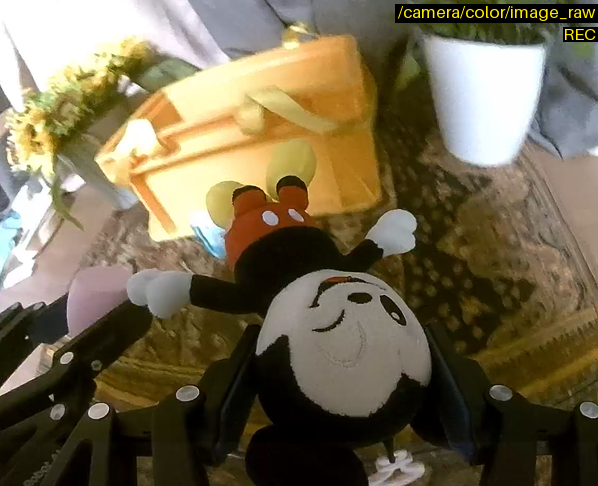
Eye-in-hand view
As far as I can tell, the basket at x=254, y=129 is 10 in from the camera.
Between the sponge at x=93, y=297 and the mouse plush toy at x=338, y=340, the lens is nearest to the mouse plush toy.
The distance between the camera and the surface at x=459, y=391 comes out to 3 in.
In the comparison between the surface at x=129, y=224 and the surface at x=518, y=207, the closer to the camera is the surface at x=518, y=207.
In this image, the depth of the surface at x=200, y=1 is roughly 17 in.
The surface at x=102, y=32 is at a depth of 17 in.
